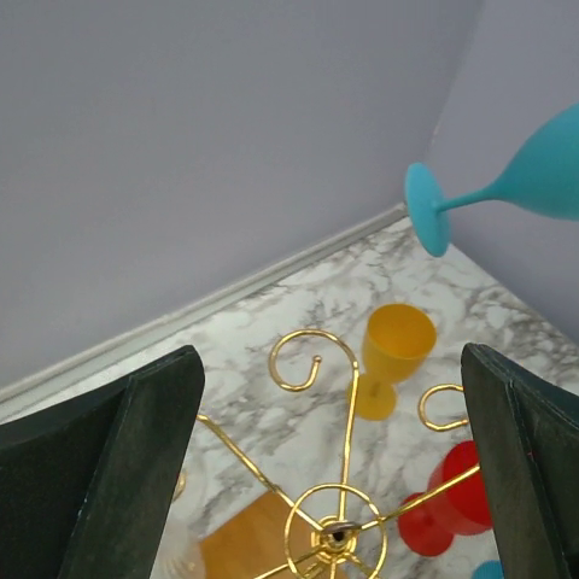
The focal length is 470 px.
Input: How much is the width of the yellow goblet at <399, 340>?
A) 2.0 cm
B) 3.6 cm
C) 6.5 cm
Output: C) 6.5 cm
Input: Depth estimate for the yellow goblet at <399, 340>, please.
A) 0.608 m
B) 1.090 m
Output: A) 0.608 m
